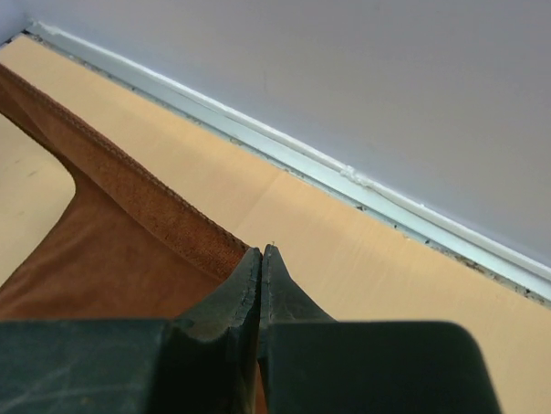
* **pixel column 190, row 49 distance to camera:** 38.6cm
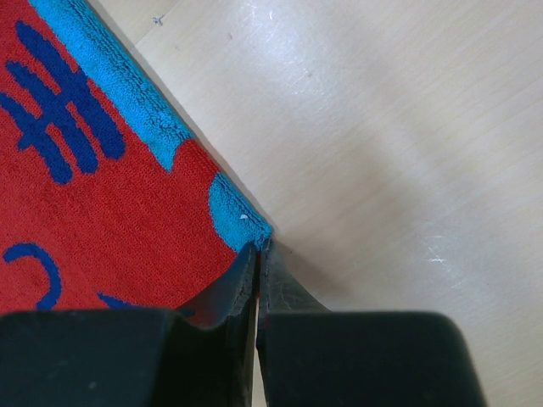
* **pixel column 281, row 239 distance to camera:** 14.7cm
